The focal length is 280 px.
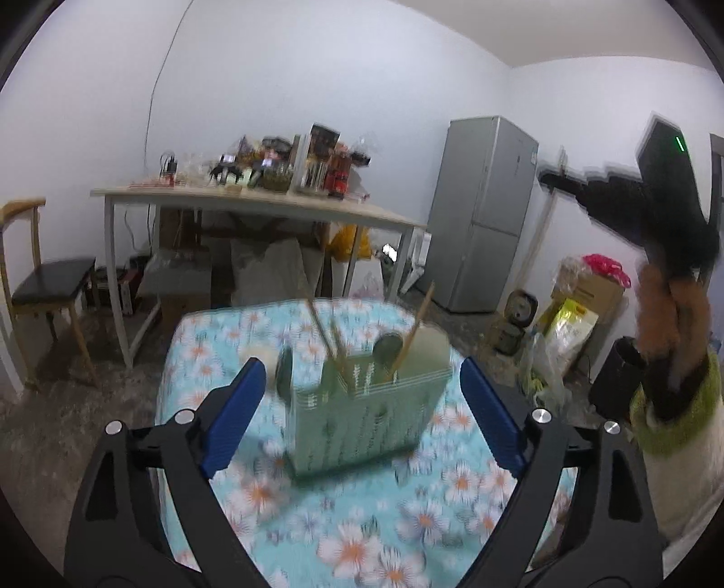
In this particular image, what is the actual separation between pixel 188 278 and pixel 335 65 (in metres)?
1.93

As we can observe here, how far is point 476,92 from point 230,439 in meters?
3.08

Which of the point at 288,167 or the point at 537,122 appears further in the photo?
the point at 537,122

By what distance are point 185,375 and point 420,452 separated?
14.41 inches

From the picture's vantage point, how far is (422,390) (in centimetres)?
28.2

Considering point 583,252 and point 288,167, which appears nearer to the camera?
point 288,167

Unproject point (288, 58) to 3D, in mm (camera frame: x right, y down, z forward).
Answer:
(-576, -1762, 1537)

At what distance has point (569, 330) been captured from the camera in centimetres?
135.5

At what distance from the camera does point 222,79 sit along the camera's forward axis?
1.45 meters

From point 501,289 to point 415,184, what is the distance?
1.23m

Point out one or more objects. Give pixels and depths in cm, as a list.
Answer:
- green utensil basket [367, 407]: 25.2 cm
- floral tablecloth [376, 520]: 22.3 cm

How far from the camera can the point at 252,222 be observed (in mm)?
1700

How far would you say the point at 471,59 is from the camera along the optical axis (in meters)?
1.94

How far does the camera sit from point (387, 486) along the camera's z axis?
0.27m

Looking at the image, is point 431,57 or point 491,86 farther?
point 491,86

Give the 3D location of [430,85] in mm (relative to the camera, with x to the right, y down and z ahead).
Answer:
(599, -1815, 1964)

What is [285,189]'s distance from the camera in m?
1.10

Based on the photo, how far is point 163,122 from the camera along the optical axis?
1416 millimetres
